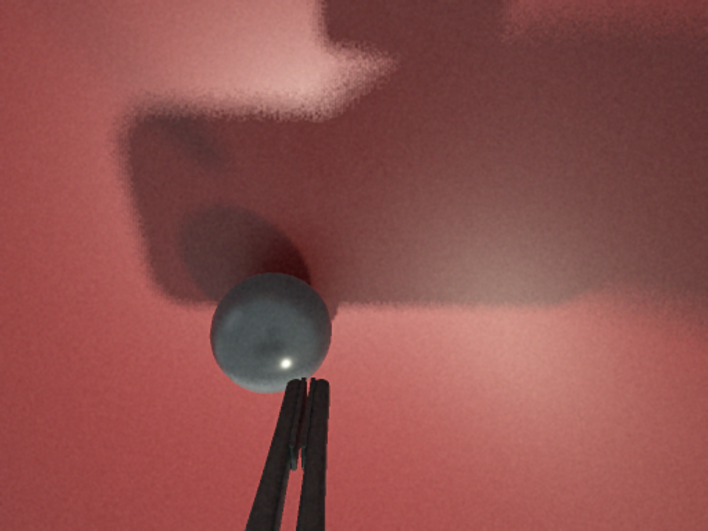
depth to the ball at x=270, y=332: 10.8 centimetres
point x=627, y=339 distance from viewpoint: 15.2 centimetres
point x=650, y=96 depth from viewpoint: 11.5 centimetres
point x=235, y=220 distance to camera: 13.2 centimetres
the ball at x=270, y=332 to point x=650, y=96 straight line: 13.5 centimetres
